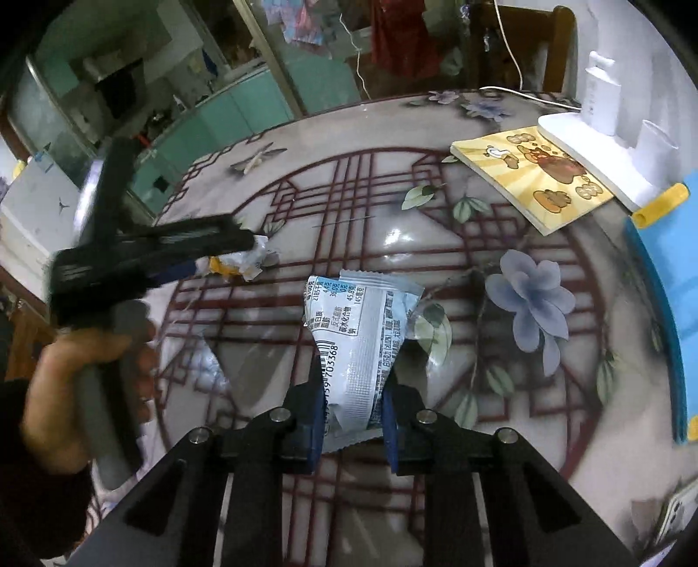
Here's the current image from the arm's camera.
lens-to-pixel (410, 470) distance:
0.06 m
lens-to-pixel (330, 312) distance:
0.12 m
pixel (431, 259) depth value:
0.20 m
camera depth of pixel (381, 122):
0.35 m
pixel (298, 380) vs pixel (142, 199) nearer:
pixel (298, 380)
